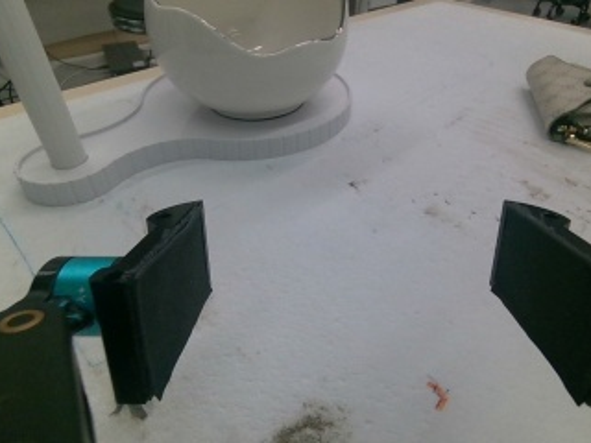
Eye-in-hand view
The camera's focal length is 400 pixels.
Work out which of the spot at pixel x=115, y=237 and the spot at pixel x=270, y=144 is closer to the camera.
Answer:
spot at pixel x=115, y=237
Along the viewing direction, how far away is the spot at pixel x=501, y=19? (in cm)
Answer:
56.1
Please tell me whether the spot at pixel x=569, y=327 or the spot at pixel x=220, y=353 is farther from the camera.
Answer:
spot at pixel x=220, y=353
Camera-to-spot at pixel x=191, y=102 range? (in cm)
Answer:
31.7
